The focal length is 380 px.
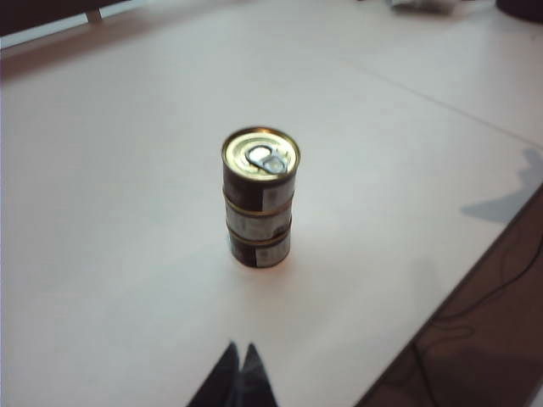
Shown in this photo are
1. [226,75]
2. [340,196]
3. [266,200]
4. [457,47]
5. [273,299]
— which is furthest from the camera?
[457,47]

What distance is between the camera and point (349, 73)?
21.73 inches

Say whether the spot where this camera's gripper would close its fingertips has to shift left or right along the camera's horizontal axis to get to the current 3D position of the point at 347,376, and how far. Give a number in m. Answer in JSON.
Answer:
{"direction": "right", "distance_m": 0.056}

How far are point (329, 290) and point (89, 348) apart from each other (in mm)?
184

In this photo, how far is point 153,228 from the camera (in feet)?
1.170

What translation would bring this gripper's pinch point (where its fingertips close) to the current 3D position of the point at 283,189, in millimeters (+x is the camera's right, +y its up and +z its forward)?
(13, 48, 171)

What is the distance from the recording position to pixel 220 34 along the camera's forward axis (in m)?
0.643

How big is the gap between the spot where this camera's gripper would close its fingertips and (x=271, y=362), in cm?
19.1

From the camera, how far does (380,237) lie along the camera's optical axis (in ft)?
1.138

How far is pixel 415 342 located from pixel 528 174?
0.240 meters

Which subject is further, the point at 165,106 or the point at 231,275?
the point at 165,106

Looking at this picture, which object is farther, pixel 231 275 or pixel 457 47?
pixel 457 47

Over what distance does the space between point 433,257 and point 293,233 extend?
0.122m

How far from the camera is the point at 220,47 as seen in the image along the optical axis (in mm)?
611

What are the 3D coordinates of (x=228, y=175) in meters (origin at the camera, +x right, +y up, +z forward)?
(-0.034, 0.020, 0.262)

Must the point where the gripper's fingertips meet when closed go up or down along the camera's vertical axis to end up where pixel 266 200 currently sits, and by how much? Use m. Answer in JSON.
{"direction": "up", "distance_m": 0.041}

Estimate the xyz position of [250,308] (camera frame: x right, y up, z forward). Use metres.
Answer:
(-0.022, -0.081, 0.300)

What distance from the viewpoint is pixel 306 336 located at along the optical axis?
0.933ft

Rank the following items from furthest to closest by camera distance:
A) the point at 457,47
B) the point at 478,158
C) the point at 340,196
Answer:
1. the point at 457,47
2. the point at 478,158
3. the point at 340,196

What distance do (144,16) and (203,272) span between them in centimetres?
56.8

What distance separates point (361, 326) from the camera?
0.289 meters

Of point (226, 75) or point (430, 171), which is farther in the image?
point (226, 75)

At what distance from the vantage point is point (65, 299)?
1.009 feet

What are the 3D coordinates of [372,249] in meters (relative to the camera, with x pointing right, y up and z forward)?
(0.083, -0.040, 0.338)

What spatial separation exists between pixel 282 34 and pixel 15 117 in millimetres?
409

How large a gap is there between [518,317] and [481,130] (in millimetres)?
944

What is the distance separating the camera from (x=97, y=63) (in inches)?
22.73
